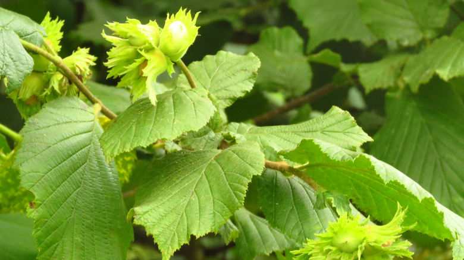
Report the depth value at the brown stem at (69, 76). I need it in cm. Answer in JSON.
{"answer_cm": 33.0}

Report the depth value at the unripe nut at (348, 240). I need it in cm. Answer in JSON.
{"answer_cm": 27.4}

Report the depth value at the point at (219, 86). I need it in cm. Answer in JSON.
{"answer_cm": 35.6}

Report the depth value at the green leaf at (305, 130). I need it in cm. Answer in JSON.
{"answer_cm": 33.2}

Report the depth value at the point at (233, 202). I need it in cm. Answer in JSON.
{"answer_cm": 29.1}

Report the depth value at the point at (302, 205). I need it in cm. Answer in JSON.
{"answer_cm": 31.6}

